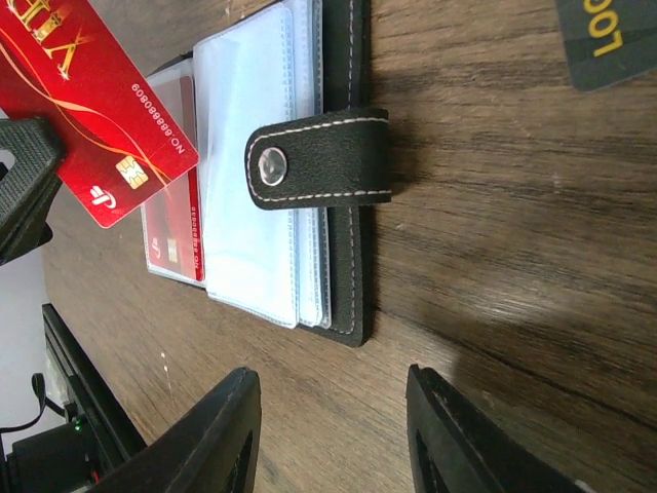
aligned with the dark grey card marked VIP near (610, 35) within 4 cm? no
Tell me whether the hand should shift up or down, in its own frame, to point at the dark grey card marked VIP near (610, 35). To aim directly at the dark grey card marked VIP near (610, 35), the end effector must shift, in its own frame, up.
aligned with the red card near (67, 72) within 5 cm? no
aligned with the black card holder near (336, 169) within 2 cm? no
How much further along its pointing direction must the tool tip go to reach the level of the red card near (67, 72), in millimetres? The approach-axis offset between the TCP and the red card near (67, 72) is 77 mm.
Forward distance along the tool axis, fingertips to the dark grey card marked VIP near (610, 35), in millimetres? For the fingertips to be even with the dark grey card marked VIP near (610, 35), the arm must advance 6 mm.
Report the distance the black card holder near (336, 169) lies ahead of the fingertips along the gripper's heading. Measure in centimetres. Looking down the gripper's axis, the fingertips are behind the black card holder near (336, 169) by 2.0 cm.
